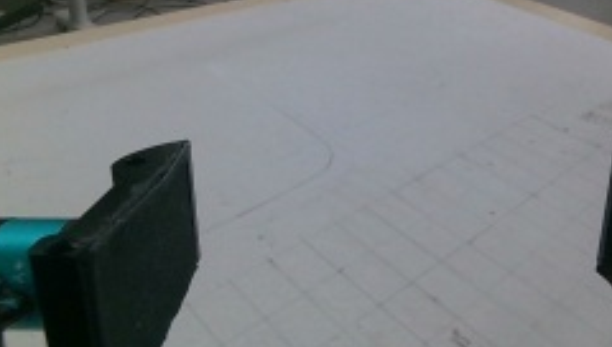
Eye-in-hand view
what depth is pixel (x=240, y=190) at About 282mm from the camera.
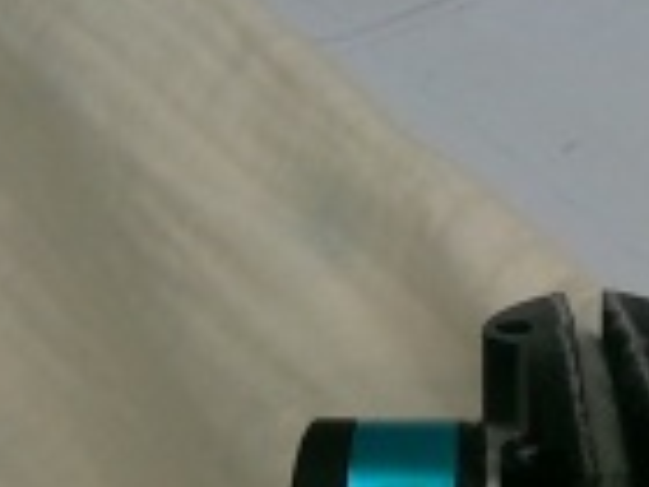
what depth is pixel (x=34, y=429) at About 165mm from the camera.
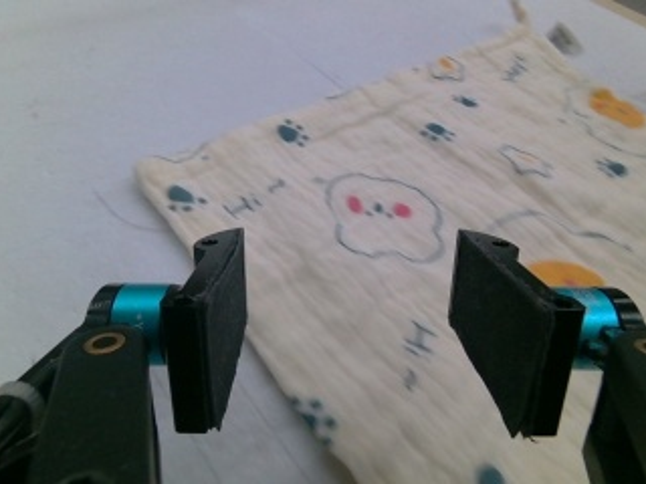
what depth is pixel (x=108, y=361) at About 62mm from the camera.
